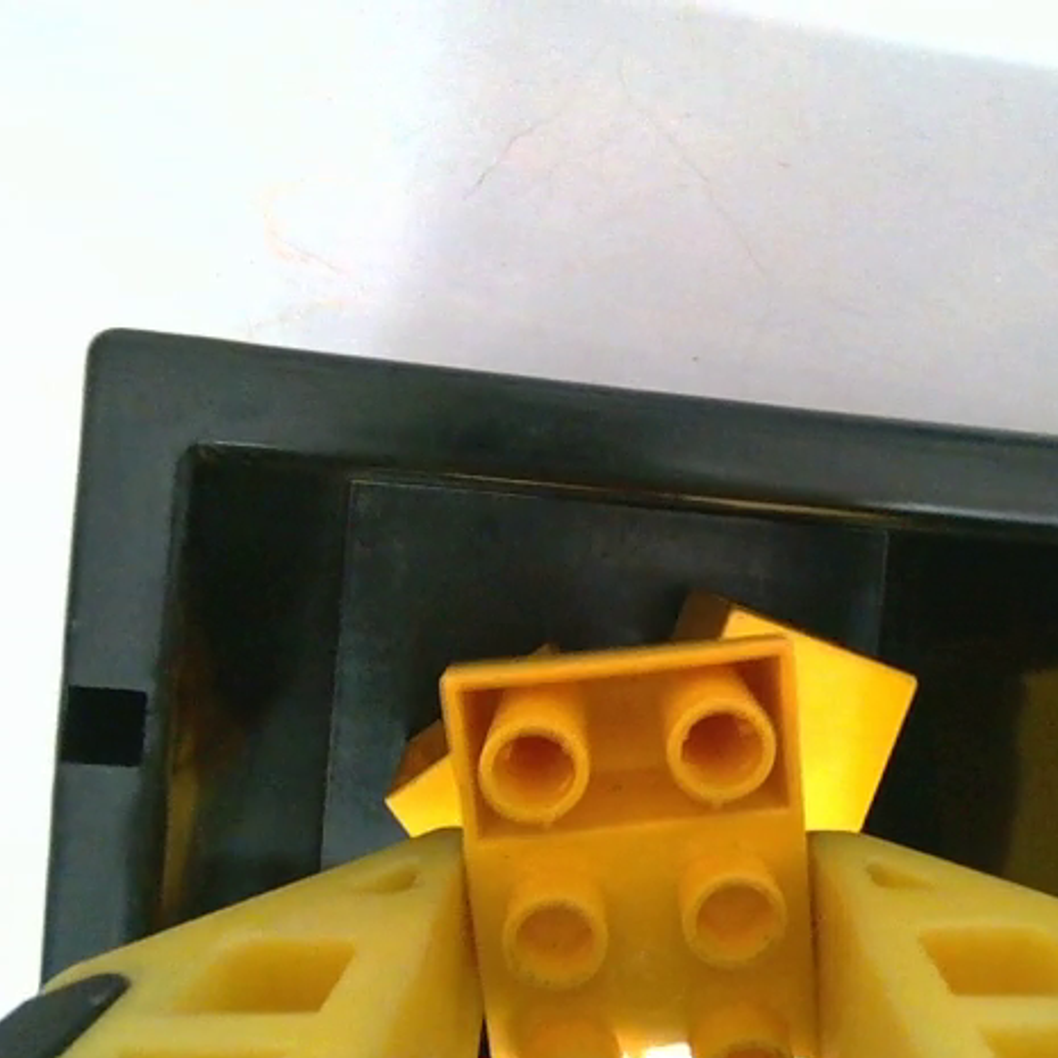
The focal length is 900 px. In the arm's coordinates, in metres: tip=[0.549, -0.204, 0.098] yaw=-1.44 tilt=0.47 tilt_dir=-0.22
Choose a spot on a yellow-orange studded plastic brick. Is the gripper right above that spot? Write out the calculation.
Yellow-orange studded plastic brick: pixel (629, 831)
Spot straight below the gripper: (644, 877)
Error right in the image: about -0.003 m
Error up in the image: about 0.008 m
Image right, in the arm's axes = (cos(yaw), sin(yaw)) = (cos(-1.44), sin(-1.44)) = (0.130, -0.991)
Image up, in the arm's axes = (-sin(yaw), cos(yaw)) = (0.991, 0.130)
Move = error right * image right + error up * image up = -0.003 * (0.130, -0.991) + 0.008 * (0.991, 0.130) = (0.008, 0.004) m
New position = tip + move = (0.549, -0.204) + (0.008, 0.004) = (0.557, -0.200) m
Distance to move = sqrt(0.008^2 + 0.004^2) = 0.009 m
Lined up (within 0.02 m)? 0.009 < 0.02, so yes
